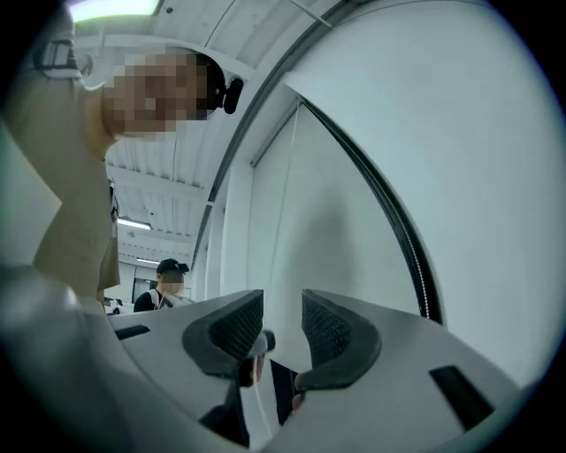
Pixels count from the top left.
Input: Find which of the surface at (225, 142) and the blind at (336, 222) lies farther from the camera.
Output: The surface at (225, 142).
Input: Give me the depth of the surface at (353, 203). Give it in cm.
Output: About 33.5 centimeters.
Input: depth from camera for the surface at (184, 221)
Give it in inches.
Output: About 100.0 inches.
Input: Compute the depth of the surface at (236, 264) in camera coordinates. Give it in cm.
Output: About 74.6 centimeters.
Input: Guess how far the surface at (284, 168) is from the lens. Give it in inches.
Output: About 28.8 inches.
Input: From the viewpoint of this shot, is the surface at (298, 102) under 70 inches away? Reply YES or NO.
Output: YES.
